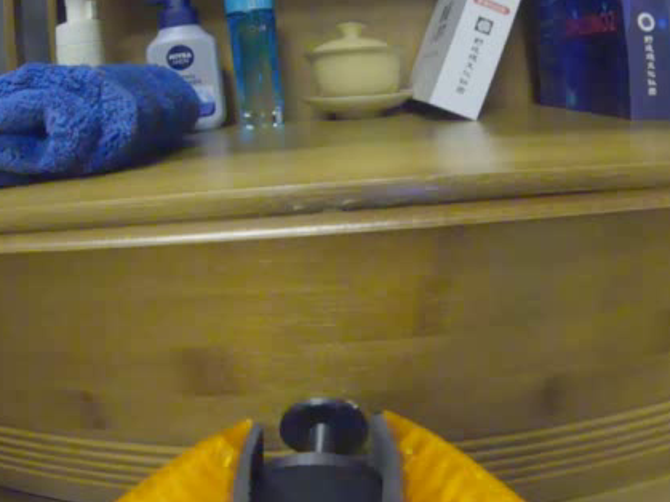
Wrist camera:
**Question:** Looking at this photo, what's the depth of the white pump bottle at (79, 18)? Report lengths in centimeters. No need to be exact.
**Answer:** It's about 38 centimeters away.

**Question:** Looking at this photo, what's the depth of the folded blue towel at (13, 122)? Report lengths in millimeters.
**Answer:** About 199 millimeters.

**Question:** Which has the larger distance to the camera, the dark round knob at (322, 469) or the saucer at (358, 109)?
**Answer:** The saucer is the more distant one.

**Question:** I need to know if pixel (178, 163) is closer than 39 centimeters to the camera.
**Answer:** yes

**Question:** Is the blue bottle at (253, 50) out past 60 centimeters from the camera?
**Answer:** no

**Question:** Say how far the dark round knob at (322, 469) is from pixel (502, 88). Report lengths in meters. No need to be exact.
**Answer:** Looks like 0.45 meters.

